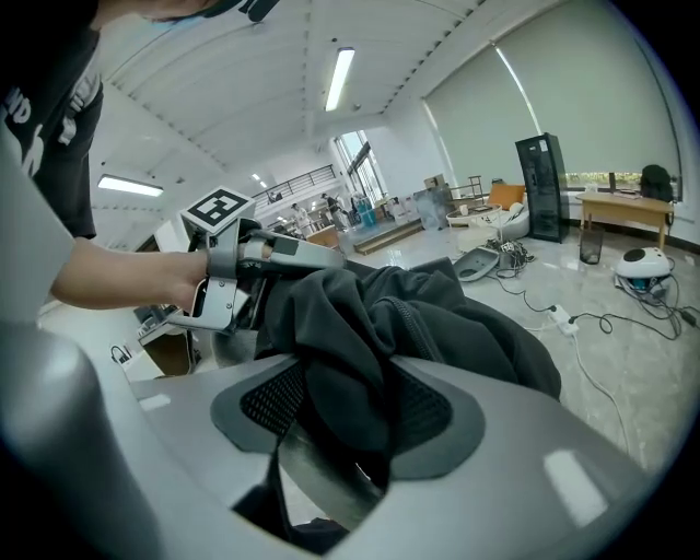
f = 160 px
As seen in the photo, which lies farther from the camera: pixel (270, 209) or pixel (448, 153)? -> pixel (270, 209)
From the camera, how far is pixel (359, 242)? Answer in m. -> 3.59
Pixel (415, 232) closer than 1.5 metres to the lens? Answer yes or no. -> no
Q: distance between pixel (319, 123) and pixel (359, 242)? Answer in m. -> 2.74
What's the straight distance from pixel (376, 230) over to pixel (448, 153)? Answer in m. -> 2.28
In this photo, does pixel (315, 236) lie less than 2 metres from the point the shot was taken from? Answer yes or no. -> no
